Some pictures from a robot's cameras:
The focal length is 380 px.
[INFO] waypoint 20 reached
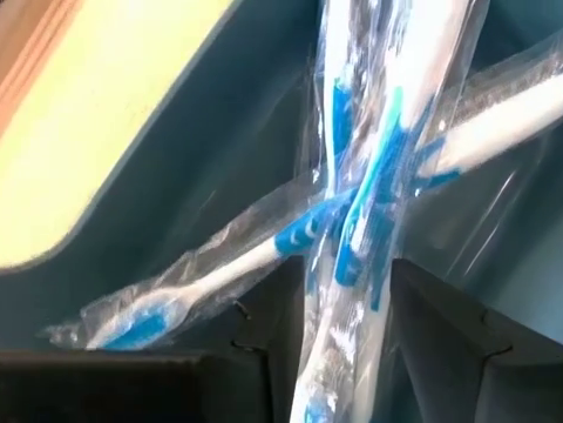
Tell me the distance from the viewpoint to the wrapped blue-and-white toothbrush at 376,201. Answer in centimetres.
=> 10.6 cm
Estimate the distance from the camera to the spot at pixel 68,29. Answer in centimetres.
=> 18.1 cm
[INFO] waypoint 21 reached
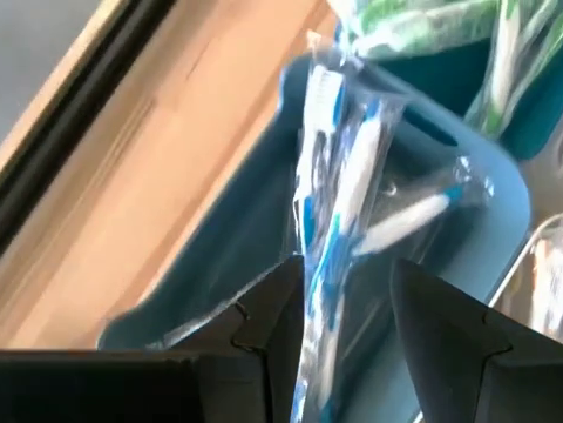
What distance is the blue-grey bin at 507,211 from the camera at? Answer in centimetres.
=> 18.4 cm
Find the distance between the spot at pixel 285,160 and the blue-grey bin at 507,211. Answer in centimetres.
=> 12.9 cm
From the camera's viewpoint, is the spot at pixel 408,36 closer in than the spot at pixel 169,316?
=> yep
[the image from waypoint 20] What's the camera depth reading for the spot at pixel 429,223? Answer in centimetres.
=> 14.7 cm
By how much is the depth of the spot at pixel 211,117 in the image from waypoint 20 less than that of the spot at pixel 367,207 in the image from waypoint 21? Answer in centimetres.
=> 5.9 cm
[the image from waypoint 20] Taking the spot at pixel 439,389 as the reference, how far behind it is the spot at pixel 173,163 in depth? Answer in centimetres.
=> 6.3 cm
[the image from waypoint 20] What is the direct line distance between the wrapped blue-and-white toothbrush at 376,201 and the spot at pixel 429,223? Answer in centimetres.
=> 5.3 cm
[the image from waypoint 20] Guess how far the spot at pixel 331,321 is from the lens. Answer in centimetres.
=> 11.8 cm
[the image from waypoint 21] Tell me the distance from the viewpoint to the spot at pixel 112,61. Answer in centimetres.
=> 26.6 cm
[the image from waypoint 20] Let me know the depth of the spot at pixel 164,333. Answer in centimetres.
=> 11.3 cm
